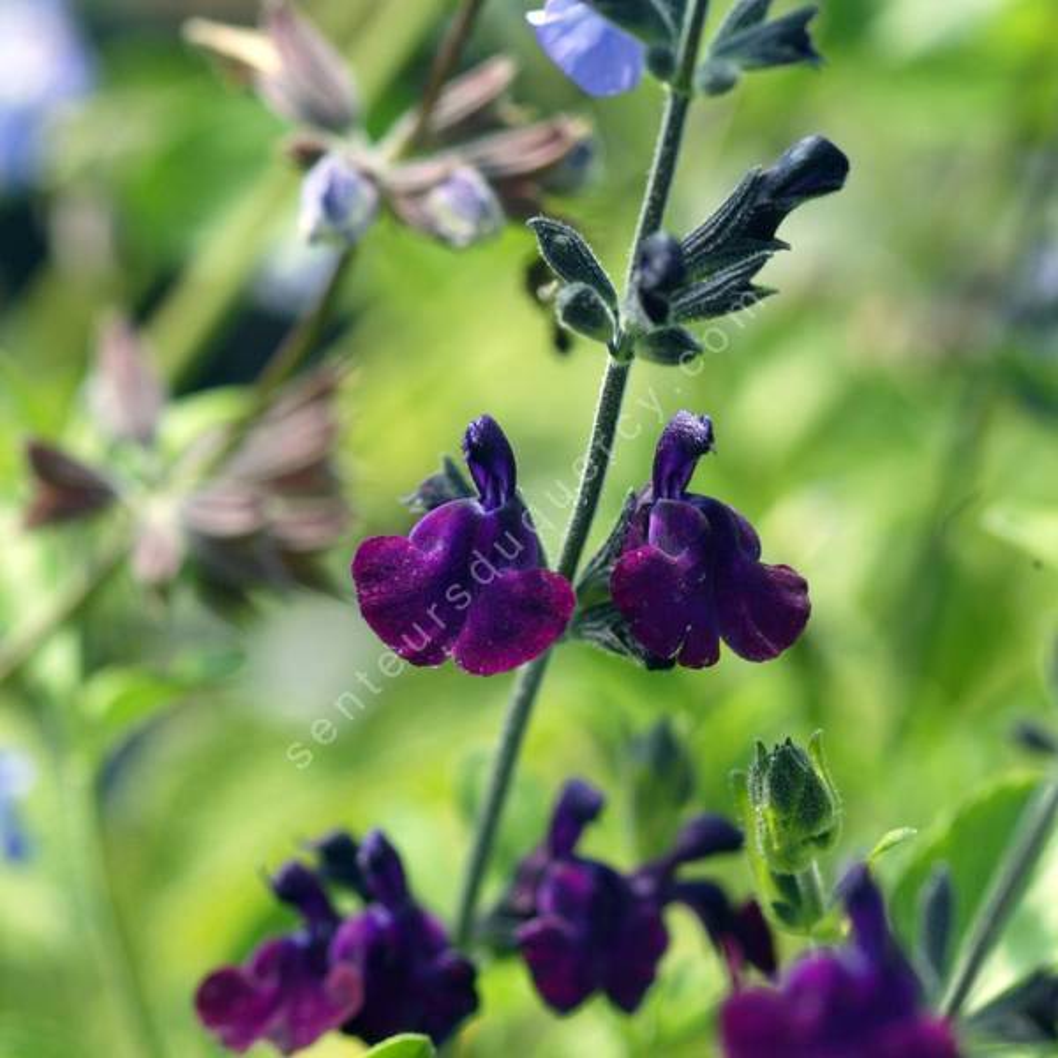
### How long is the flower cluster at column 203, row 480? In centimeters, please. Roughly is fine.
4 cm

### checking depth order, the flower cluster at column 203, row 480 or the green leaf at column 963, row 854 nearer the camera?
the green leaf

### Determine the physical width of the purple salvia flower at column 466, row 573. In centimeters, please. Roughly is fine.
2 cm

